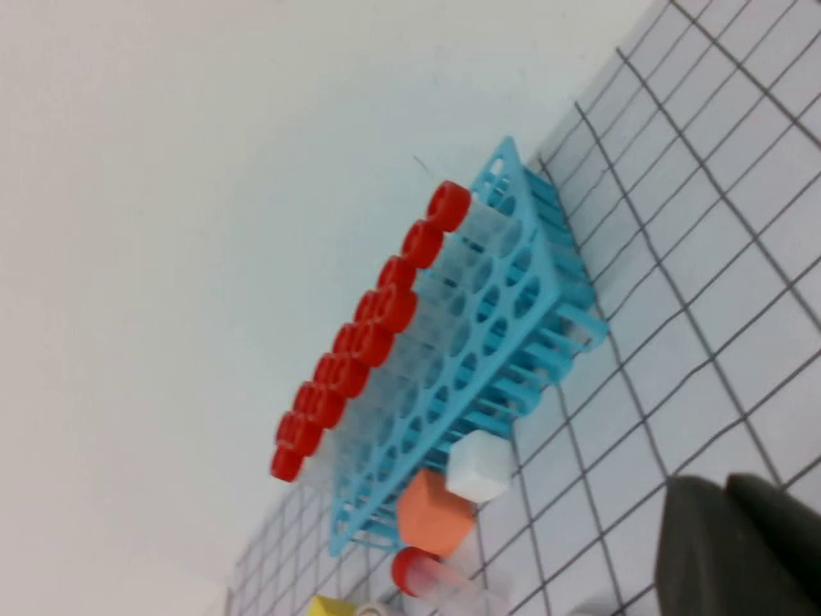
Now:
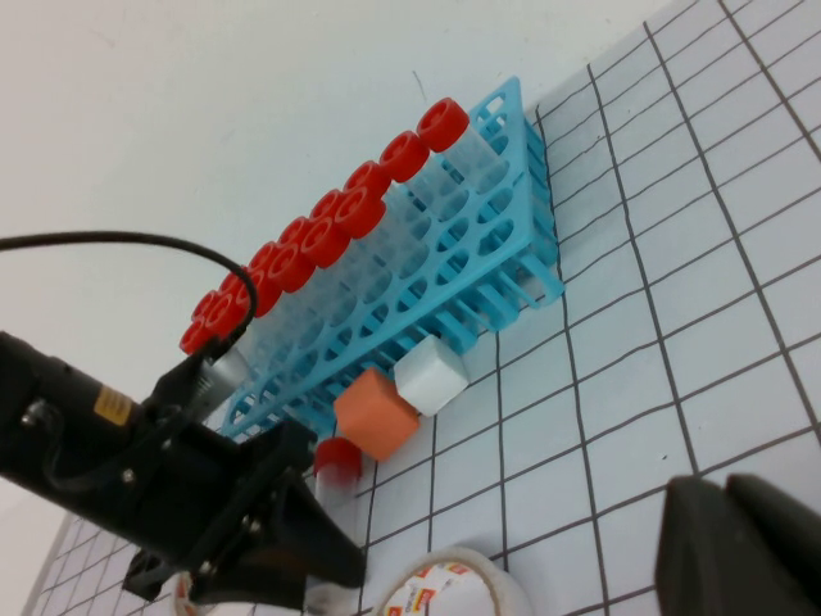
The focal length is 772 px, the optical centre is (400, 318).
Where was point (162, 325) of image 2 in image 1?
[253, 448]
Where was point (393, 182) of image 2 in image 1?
[418, 270]
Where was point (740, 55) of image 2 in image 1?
[714, 58]
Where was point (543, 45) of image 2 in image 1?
[527, 97]
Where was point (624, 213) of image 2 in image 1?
[645, 239]
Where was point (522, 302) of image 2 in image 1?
[572, 349]
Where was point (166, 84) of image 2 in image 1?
[198, 234]
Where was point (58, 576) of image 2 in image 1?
out of view
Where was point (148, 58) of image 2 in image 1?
[176, 217]
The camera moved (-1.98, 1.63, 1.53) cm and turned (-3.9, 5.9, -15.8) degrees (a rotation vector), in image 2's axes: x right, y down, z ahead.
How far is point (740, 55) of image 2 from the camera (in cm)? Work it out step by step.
Match in image 1: (714, 58)
Lens distortion: small
Corrected for the turn = (714, 58) rotated by (3.9, -5.9, 15.8) degrees = (695, 94)
Parallax in x = 695 − 740 = -45 px
Pixels from centre = 695 − 400 = 295 px
Depth = (focal length × move right − pixels from centre × move ahead) ÷ parallax = (772 × (-1.98) − 295 × 1.53) ÷ (-45) = (-1528.56 − 451.35) ÷ (-45) = -1979.91 ÷ (-45) = 44.0 cm
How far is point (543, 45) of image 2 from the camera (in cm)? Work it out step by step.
Match in image 1: (527, 97)
Lens distortion: small
Corrected for the turn = (527, 97) rotated by (3.9, -5.9, 15.8) degrees = (512, 76)
Parallax in x = 512 − 543 = -31 px
Pixels from centre = 512 − 400 = 112 px
Depth = (focal length × move right − pixels from centre × move ahead) ÷ parallax = (772 × (-1.98) − 112 × 1.53) ÷ (-31) = (-1528.56 − 171.36) ÷ (-31) = -1699.92 ÷ (-31) = 54.8 cm
